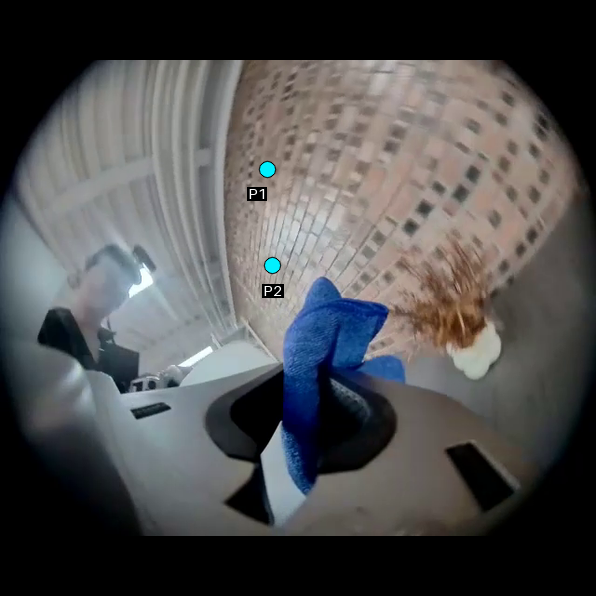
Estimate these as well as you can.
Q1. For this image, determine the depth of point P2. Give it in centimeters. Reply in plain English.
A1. Point P2 appears at a camera distance of 100.1 cm.

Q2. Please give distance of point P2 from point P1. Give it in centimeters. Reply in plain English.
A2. The distance from point P2 to point P1 is 61.2 cm.

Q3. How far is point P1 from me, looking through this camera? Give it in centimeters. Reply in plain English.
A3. In this image, the depth of point P1 is roughly 59.4 cm.

